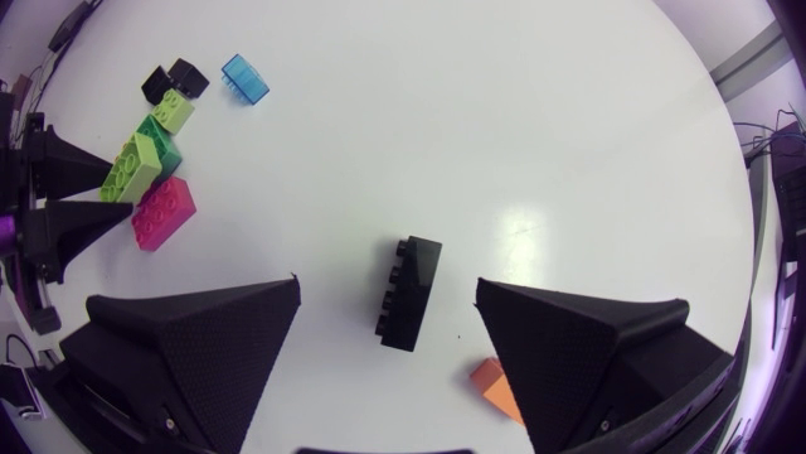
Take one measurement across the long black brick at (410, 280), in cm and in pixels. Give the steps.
Real size ≈ 6.2 cm
Endpoints: (393, 347), (422, 238)
Size in pixels = √((422 − 393)² + (347 − 238)²) = 113 px
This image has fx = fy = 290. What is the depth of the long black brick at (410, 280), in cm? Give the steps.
Depth = focal length × real size ÷ size in pixels = 290 × 6.2 ÷ 113 = 15.9 cm
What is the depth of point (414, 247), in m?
0.154
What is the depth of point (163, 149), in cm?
17.7
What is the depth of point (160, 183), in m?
0.187
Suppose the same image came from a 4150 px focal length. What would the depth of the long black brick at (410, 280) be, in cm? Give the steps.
Depth = focal length × real size ÷ size in pixels = 4150 × 6.2 ÷ 113 = 227.7 cm
